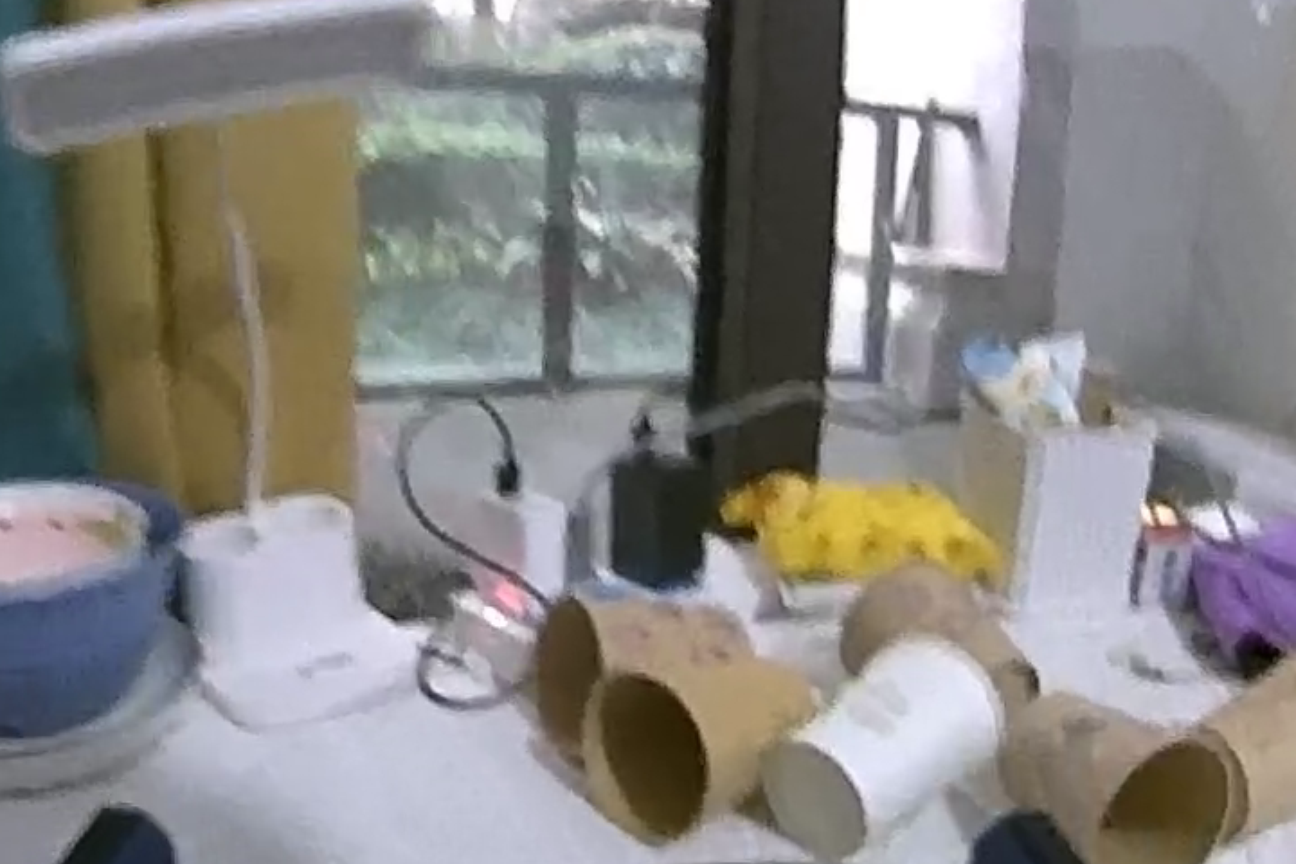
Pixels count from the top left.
**Scanning the image right to left, which of the white desk lamp or the white cup would the arm reach last?**
the white desk lamp

**If you guide a person sharing the camera's view toward the white desk lamp by clock directions, with 12 straight ahead, is it closer to 9 o'clock or 3 o'clock?**
9 o'clock

**In an unaltered print of this photo, which half, left or right, should you tell a friend to check for the part of the blue bowl at pixel column 15, row 616?**
left

**With 12 o'clock as straight ahead, which is closer to the direction of the white cup for a viewer at the camera looking where it looks: 9 o'clock or 3 o'clock?**
3 o'clock

